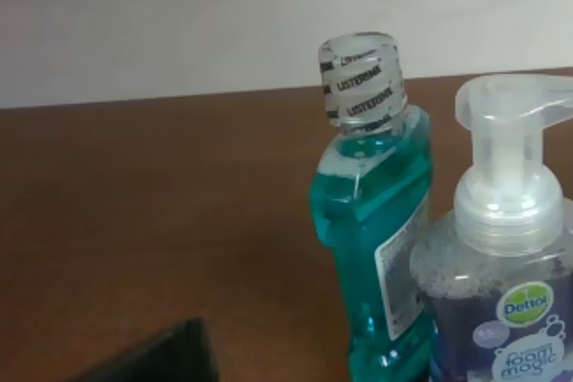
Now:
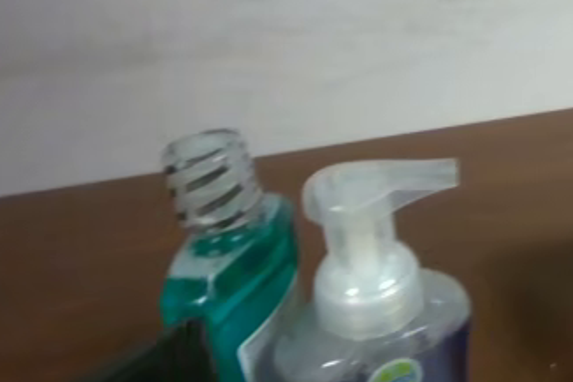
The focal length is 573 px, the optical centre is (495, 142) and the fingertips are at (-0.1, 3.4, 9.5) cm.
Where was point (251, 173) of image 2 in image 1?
[400, 79]
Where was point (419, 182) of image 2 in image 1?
out of view
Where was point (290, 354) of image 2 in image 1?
[425, 262]
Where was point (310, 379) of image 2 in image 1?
[444, 288]
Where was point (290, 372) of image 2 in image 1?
[425, 279]
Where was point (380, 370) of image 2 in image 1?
[514, 289]
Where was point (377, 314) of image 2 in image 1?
[515, 233]
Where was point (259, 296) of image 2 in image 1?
[395, 205]
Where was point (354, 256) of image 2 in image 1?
[499, 170]
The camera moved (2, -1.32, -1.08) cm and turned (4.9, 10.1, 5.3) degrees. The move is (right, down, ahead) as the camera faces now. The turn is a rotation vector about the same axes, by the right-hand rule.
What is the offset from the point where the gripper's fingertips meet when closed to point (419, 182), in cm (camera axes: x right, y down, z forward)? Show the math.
In image 1: out of view, so can't triangulate
Estimated depth ≈ 21.0 cm
Right of the camera = (x − centre x) × depth ÷ focal length = (419 − 495) × 21.0 ÷ 573 = -2.8 cm
Down from the camera = (y − centre y) × depth ÷ focal length = (182 − 142) × 21.0 ÷ 573 = 1.5 cm
Offset = (right, down, depth) − fingertips = (-2.8, 1.5, 21.0) − (-0.1, 3.4, 9.5) = (-2.7, -1.9, 11.5) cm
Would closing now pinch that exact spot? no
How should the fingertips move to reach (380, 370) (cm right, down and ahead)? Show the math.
In image 1: (514, 289)
Lens distortion: small
With the camera's turn undone = (514, 289) rotated by (-4.9, -10.1, -5.3) degrees = (428, 346)
Parallax in x = 428 − 380 = 48 px
Pixels from centre = 428 − 495 = -67 px
Depth = (focal length × move right − pixels from centre × move ahead) ÷ parallax = (573 × 2 − (-67) × (-1.08)) ÷ 48 = (1146 − 72.36) ÷ 48 = 1073.64 ÷ 48 = 22.4 cm
Right of the camera = (x − centre x) × depth ÷ focal length = (380 − 495) × 22.4 ÷ 573 = -4.5 cm
Down from the camera = (y − centre y) × depth ÷ focal length = (370 − 142) × 22.4 ÷ 573 = 8.9 cm
Offset = (right, down, depth) − fingertips = (-4.5, 8.9, 22.4) − (-0.1, 3.4, 9.5) = (-4.4, 5.5, 12.9) cm
Would closing now pinch that exact spot? no
